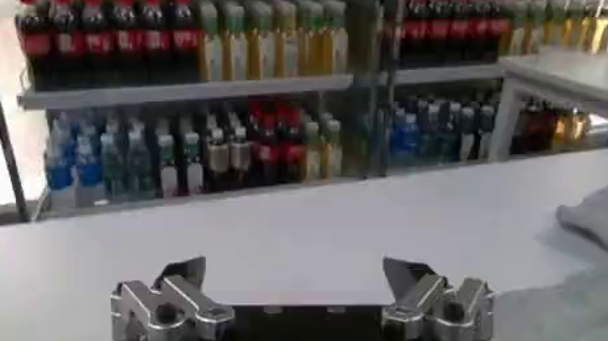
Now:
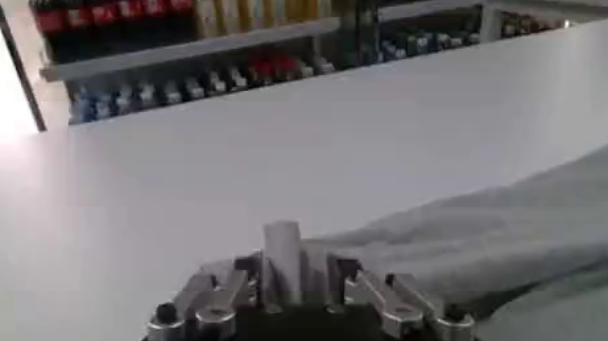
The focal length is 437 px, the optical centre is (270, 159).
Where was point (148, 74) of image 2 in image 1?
[139, 108]
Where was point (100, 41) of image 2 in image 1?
[91, 72]
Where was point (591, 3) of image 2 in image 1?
out of view
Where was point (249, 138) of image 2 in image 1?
[288, 290]
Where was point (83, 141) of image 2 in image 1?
[58, 255]
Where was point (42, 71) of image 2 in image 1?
[20, 98]
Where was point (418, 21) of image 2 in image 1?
[429, 85]
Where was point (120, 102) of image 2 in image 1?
[105, 139]
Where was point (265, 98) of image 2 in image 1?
[298, 209]
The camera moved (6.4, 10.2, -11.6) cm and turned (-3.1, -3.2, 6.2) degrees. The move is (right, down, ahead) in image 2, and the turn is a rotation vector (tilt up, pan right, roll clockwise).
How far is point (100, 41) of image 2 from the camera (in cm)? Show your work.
In image 1: (91, 72)
Lens distortion: small
Without the rotation = (91, 72) rotated by (3.1, 3.2, -6.2) degrees = (108, 68)
Disparity in y = 68 - 41 = 27 px
Pixels from centre = 68 - 159 = -91 px
Depth = (focal length * move down - pixels from centre * move ahead) / disparity = (437 * 10.2 - (-91) * (-11.6)) / 27 = (4457.4 - 1055.6) / 27 = 3401.8 / 27 = 126.0 cm
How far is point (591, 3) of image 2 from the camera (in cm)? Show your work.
In image 1: out of view, so can't triangulate
Depth by eye: about 93.8 cm
